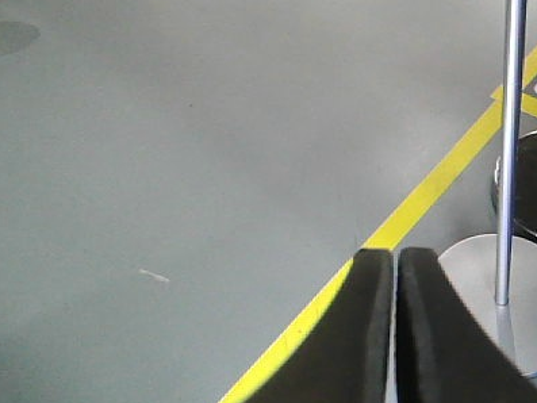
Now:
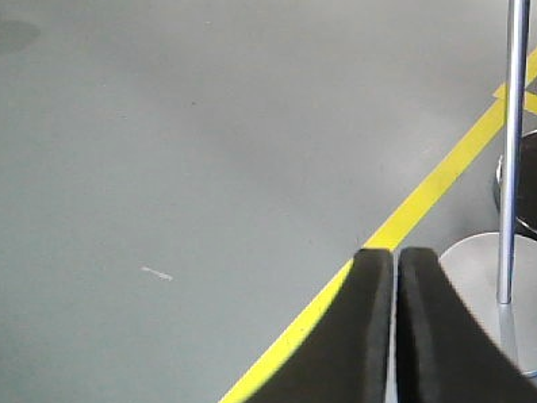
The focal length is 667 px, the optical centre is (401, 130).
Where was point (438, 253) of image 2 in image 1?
[438, 253]
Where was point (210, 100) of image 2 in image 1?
[207, 102]
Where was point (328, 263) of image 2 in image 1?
[326, 264]
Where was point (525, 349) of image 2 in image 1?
[523, 350]
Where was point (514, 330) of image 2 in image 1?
[512, 331]
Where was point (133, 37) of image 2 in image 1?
[130, 39]
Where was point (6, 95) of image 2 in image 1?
[3, 97]
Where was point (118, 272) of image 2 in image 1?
[115, 274]
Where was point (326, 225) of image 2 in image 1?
[324, 226]
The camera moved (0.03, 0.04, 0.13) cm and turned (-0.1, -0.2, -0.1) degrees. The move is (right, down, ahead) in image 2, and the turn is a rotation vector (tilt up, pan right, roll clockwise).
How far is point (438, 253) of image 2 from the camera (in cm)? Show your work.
Same point in image 1: (438, 253)
Lens distortion: small
With the camera's turn undone = (438, 253) rotated by (0.1, 0.2, 0.1) degrees = (440, 252)
Shift in x = 440 - 438 = 2 px, too small to triangulate
Depth by eye ≈ 120.5 cm
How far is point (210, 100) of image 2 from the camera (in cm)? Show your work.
Same point in image 1: (207, 102)
Lens distortion: small
With the camera's turn undone = (207, 102) rotated by (0.1, 0.2, 0.1) degrees = (210, 101)
Shift in y = 101 - 100 = 1 px, too small to triangulate
Depth by eye ≈ 154.6 cm
